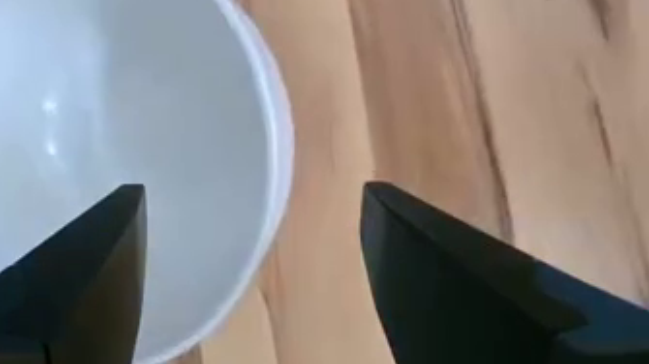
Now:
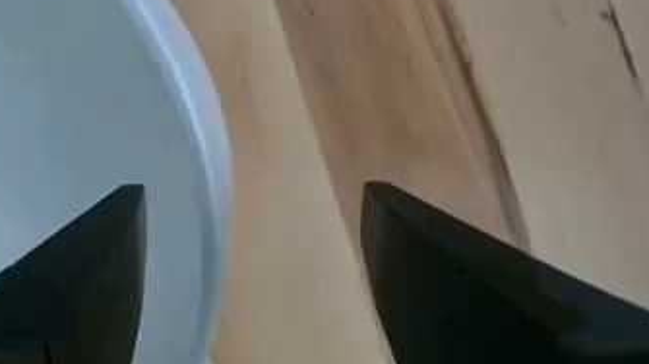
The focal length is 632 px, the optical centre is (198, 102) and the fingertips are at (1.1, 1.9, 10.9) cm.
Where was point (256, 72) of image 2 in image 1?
[336, 114]
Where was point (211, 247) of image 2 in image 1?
[263, 219]
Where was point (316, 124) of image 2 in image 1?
[374, 156]
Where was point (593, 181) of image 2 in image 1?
[570, 224]
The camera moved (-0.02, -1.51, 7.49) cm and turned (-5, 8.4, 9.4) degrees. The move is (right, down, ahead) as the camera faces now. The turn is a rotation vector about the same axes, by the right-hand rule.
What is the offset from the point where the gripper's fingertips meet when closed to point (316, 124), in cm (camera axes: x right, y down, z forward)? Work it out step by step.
Match in image 1: (374, 156)
Lens distortion: small
Corrected for the turn = (374, 156) rotated by (5, -8.4, -9.4) degrees = (279, 79)
Parallax in y = 79 − 124 = -45 px
Pixels from centre = 79 − 102 = -23 px
Depth = (focal length × move down − pixels from centre × move ahead) / parallax = (632 × (-1.51) − (-23) × 7.49) / (-45) = (-954.32 − (-172.27)) / (-45) = -782.05 / (-45) = 17.4 cm
Right of the camera = (x − centre x) × depth / focal length = (316 − 198) × 17.4 / 632 = 3.2 cm
Down from the camera = (y − centre y) × depth / focal length = (124 − 102) × 17.4 / 632 = 0.6 cm
From the fingertips = (right, down, depth) − fingertips = (3.2, 0.6, 17.4) − (1.1, 1.9, 10.9) = (2.1, -1.3, 6.5) cm
Between the fingers? no
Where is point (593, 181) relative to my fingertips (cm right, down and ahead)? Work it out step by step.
Match in image 1: (570, 224)
Lens distortion: small
Corrected for the turn = (570, 224) rotated by (5, -8.4, -9.4) degrees = (461, 111)
Parallax in x = 461 − 593 = -132 px
Pixels from centre = 461 − 198 = 263 px
Depth = (focal length × move right − pixels from centre × move ahead) / parallax = (632 × (-0.02) − 263 × 7.49) / (-132) = (-12.64 − 1969.87) / (-132) = -1982.51 / (-132) = 15.0 cm
Right of the camera = (x − centre x) × depth / focal length = (593 − 198) × 15.0 / 632 = 9.4 cm
Down from the camera = (y − centre y) × depth / focal length = (181 − 102) × 15.0 / 632 = 1.9 cm
From the fingertips = (right, down, depth) − fingertips = (9.4, 1.9, 15.0) − (1.1, 1.9, 10.9) = (8.3, 0.0, 4.1) cm
Between the fingers? no
